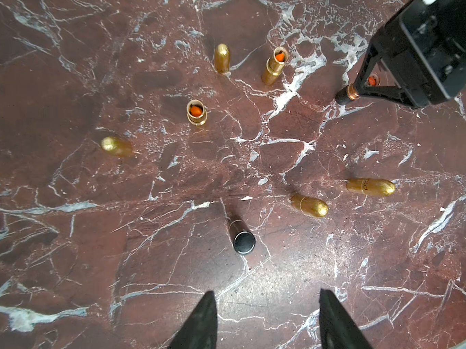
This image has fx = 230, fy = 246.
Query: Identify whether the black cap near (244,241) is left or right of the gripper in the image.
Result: Left.
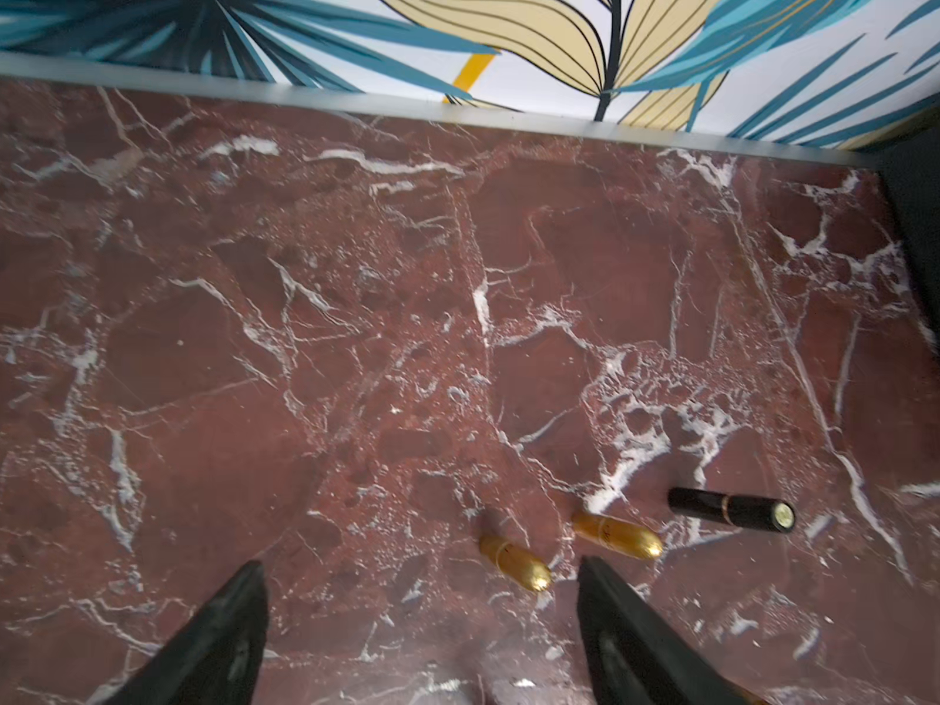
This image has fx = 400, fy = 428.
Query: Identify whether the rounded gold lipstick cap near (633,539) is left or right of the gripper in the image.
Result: Right.
